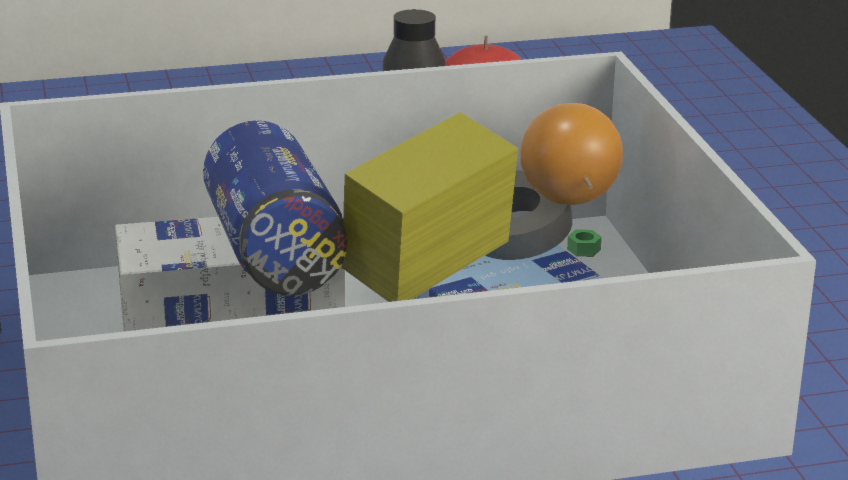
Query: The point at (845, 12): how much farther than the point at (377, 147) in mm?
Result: 2601
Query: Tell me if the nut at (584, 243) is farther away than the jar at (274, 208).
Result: yes
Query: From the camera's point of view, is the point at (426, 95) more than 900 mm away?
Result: yes
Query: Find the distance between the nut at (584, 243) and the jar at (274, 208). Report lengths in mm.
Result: 303
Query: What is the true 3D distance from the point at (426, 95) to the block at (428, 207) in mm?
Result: 244
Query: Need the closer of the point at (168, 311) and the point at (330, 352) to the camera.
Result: point at (330, 352)
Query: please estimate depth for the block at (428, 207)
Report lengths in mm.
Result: 930
